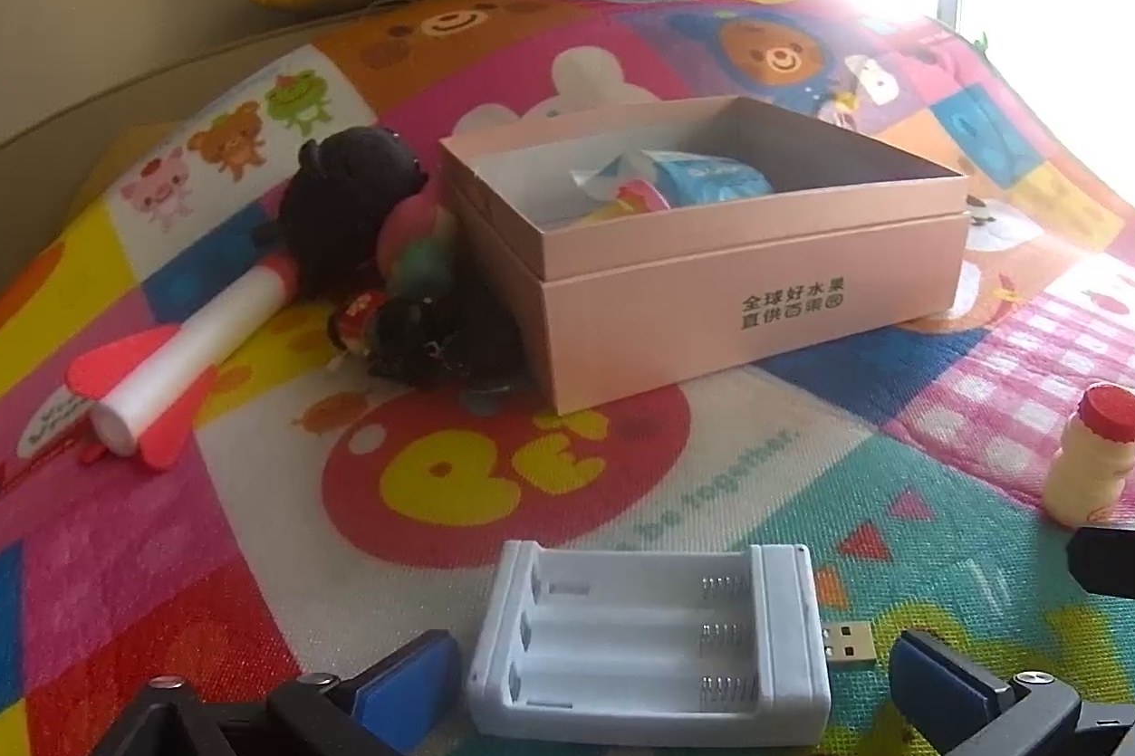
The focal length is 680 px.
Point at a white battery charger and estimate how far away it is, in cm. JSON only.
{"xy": [652, 646], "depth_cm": 14.1}
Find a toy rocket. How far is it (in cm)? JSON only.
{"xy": [181, 348], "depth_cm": 24.3}
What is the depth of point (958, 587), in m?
0.173
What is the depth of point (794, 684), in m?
0.126
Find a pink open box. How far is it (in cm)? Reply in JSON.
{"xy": [716, 257], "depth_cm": 22.5}
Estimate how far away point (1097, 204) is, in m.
0.498
